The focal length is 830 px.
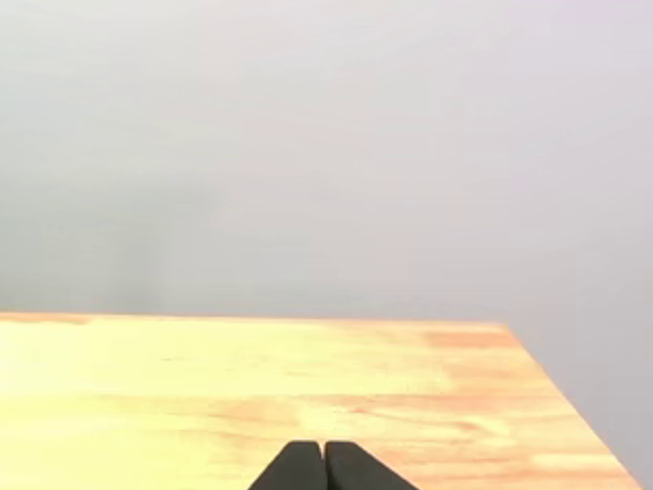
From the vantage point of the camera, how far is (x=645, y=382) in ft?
4.130

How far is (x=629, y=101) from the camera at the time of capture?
108.9cm

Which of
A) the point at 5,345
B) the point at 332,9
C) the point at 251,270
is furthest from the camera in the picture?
the point at 251,270

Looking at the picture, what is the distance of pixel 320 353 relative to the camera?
0.506 metres

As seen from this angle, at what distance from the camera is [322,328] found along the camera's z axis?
1.757 ft

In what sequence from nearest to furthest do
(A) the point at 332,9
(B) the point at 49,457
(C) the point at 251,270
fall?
(B) the point at 49,457
(A) the point at 332,9
(C) the point at 251,270

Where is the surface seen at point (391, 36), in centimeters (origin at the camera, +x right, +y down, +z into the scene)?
(7.4, -24.3, 100.8)

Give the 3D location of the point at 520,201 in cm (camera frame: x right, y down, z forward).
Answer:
(25.2, -5.5, 111.5)

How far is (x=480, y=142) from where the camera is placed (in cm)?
107.6

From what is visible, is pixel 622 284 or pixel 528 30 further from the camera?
pixel 622 284

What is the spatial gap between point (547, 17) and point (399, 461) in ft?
2.495

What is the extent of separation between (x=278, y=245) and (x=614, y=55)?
47.3cm

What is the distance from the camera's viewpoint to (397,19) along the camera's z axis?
3.286 feet

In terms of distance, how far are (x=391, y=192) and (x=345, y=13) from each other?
0.229 metres

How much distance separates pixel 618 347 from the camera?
122.8 centimetres

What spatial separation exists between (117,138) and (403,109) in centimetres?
35.0

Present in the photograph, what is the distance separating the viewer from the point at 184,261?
1.062m

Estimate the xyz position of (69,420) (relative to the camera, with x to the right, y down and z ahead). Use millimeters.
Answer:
(-131, 89, 405)

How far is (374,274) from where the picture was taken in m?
1.118

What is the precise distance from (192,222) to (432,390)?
24.42 inches

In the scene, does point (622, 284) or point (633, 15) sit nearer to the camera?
point (633, 15)

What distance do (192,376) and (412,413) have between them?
0.125 meters
